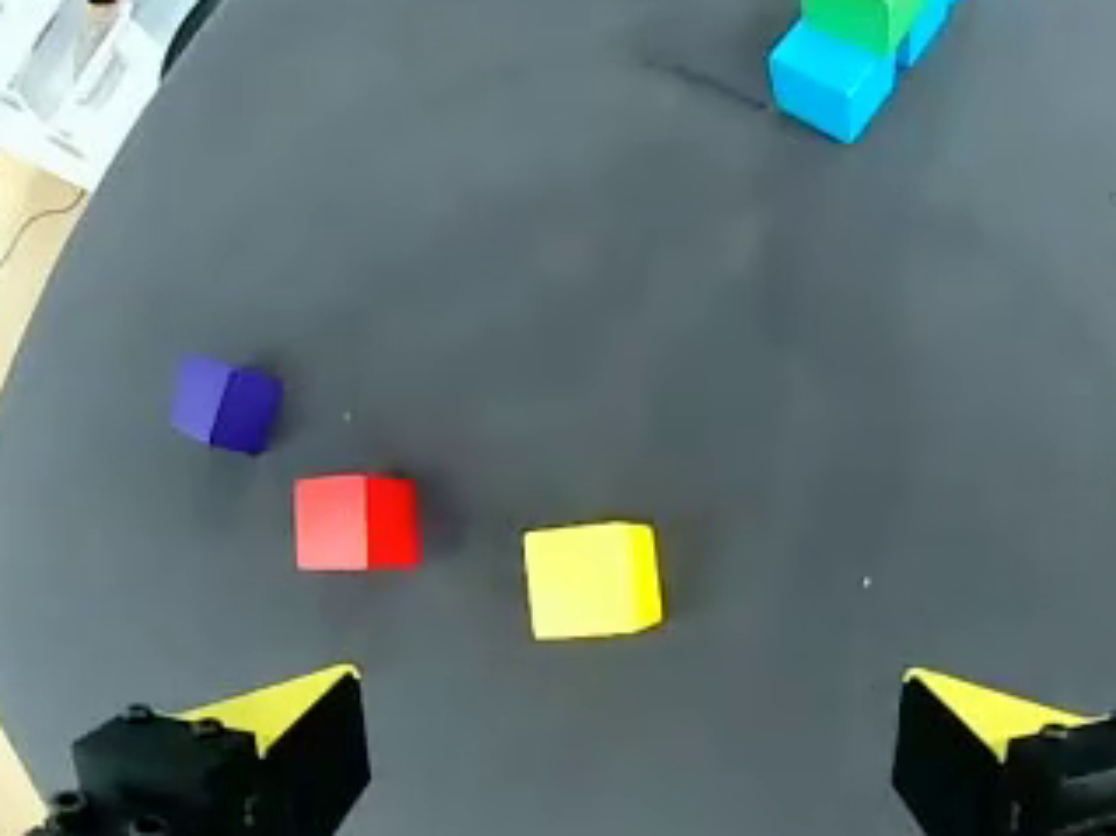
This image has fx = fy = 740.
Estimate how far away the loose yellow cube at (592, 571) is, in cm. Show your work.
Actual size ≈ 3.0 cm
Endpoints: (588, 526), (600, 638)
Size in the image = √((600 − 588)² + (638 − 526)²) = 113 px
Depth = focal length × actual size ÷ size in the image = 740 × 3.0 ÷ 113 = 19.6 cm
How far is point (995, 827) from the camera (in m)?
0.066
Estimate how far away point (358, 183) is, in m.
0.277
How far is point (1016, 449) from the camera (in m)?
0.195
